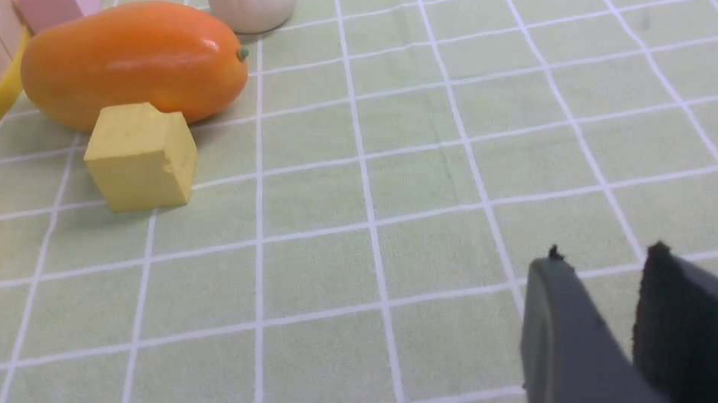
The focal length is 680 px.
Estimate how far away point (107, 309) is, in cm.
28.8
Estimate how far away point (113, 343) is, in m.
0.28
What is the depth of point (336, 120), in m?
0.35
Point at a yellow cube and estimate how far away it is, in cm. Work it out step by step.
Pixel: (141, 148)
Edge pixels: (85, 162), (195, 151)
Apparent size = sqrt((195 - 85)^2 + (162 - 151)^2) = 111 px
Actual size: about 5.2 cm
Depth = focal length * actual size / apparent size = 680 * 5.2 / 111 = 31.9 cm
